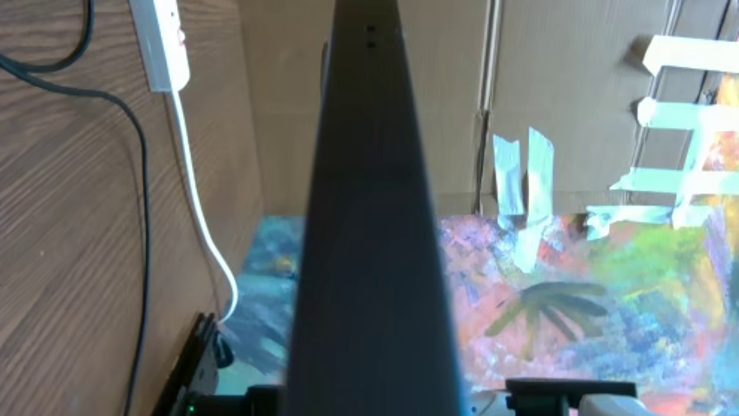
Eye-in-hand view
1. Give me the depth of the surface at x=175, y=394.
0.507 m
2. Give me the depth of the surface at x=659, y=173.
0.978 m
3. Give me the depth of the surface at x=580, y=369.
1.206 m
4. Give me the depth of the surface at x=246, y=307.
1.130 m
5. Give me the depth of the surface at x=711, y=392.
1.244 m
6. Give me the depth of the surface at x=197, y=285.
0.604 m
